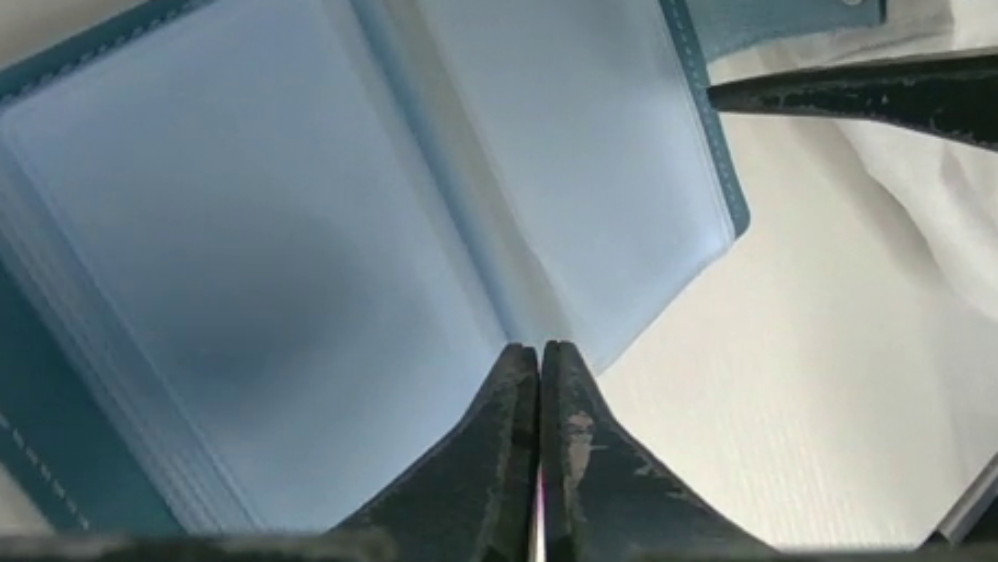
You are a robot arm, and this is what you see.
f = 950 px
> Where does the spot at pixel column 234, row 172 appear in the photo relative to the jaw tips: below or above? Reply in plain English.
In the photo, the spot at pixel column 234, row 172 is above the jaw tips.
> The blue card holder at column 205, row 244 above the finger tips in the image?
Yes.
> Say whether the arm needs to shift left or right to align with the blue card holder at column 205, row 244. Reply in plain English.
To line up with the blue card holder, the gripper must shift left.
